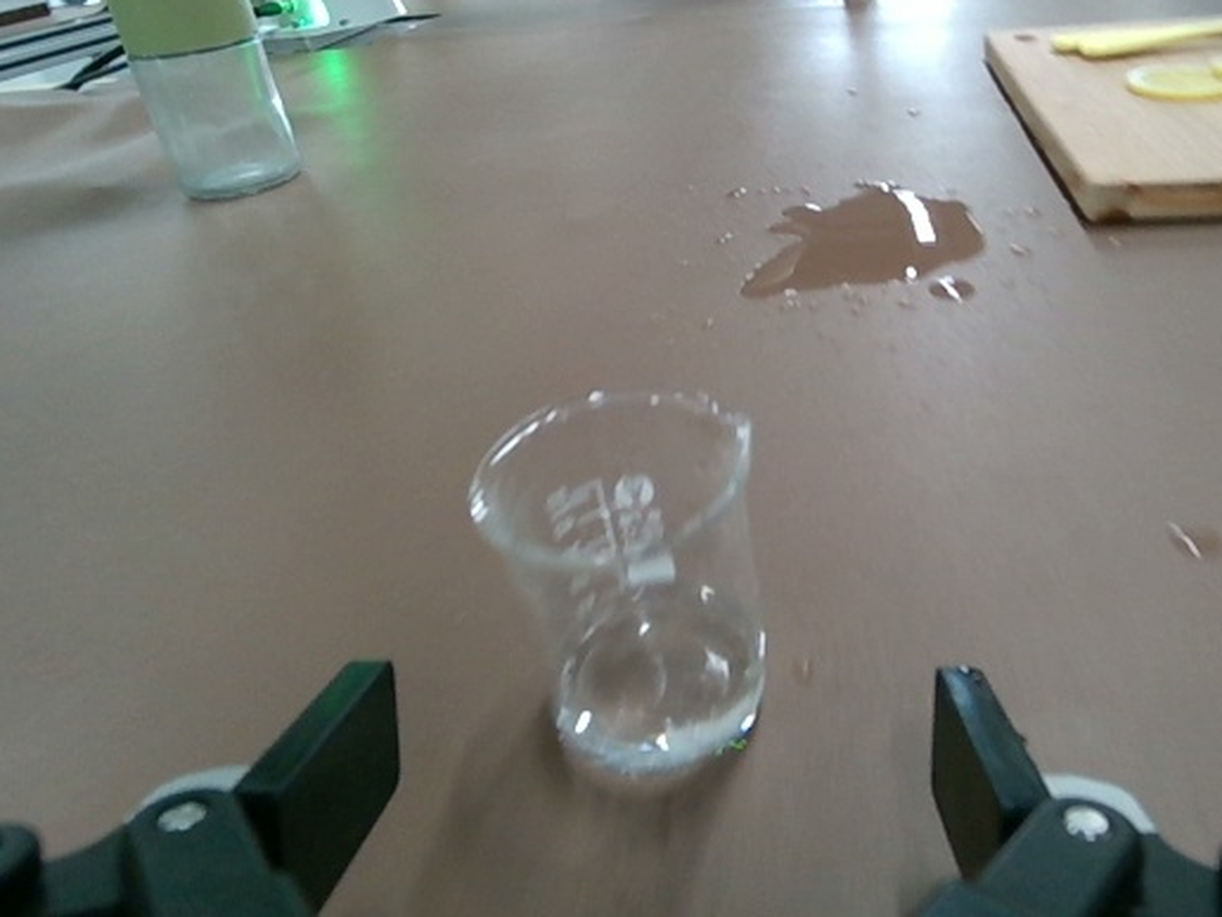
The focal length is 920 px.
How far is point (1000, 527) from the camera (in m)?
0.227
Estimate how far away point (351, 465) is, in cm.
27.9
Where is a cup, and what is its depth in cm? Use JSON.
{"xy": [626, 584], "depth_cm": 22.1}
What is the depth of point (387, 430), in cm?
29.5
